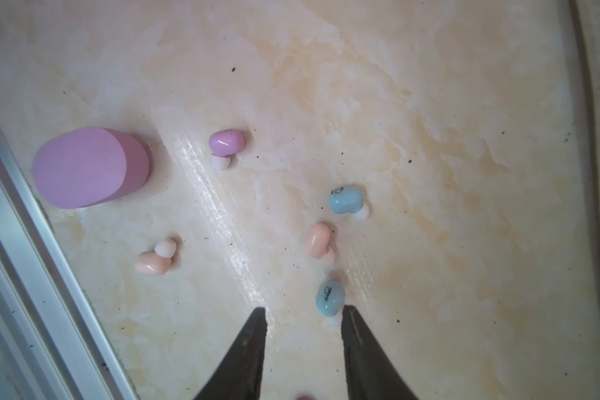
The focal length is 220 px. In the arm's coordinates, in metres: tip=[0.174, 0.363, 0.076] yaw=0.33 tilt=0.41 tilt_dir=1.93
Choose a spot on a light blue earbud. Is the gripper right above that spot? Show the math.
Light blue earbud: at (329, 298)
Going straight down, the gripper lands at: (304, 265)
Offset right in the picture ≈ 0.017 m
Offset up in the picture ≈ -0.015 m
Picture right, in the arm's axes = (cos(yaw), sin(yaw)) = (cos(0.33), sin(0.33)) = (0.946, 0.324)
Picture up, in the arm's axes = (-sin(yaw), cos(yaw)) = (-0.324, 0.946)
Move = offset right * picture right + offset up * picture up = 0.017 * (0.946, 0.324) + (-0.015) * (-0.324, 0.946) = (0.021, -0.009) m
Goal = tip + move = (0.174, 0.363) + (0.021, -0.009) = (0.195, 0.354) m
Length of the move = sqrt(0.021^2 + (-0.009)^2) = 0.023 m
Lined up (within 0.02 m)? 0.023 >= 0.02, so no
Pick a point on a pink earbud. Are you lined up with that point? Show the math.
Pink earbud: at (318, 239)
Going straight down, the gripper lands at: (304, 265)
Offset right in the picture ≈ 0.010 m
Offset up in the picture ≈ 0.019 m
Picture right, in the arm's axes = (cos(yaw), sin(yaw)) = (cos(0.33), sin(0.33)) = (0.946, 0.324)
Picture up, in the arm's axes = (-sin(yaw), cos(yaw)) = (-0.324, 0.946)
Move = offset right * picture right + offset up * picture up = 0.010 * (0.946, 0.324) + 0.019 * (-0.324, 0.946) = (0.003, 0.021) m
Goal = tip + move = (0.174, 0.363) + (0.003, 0.021) = (0.177, 0.384) m
Length of the move = sqrt(0.003^2 + 0.021^2) = 0.021 m
Lined up (within 0.02 m)? 0.021 >= 0.02, so no
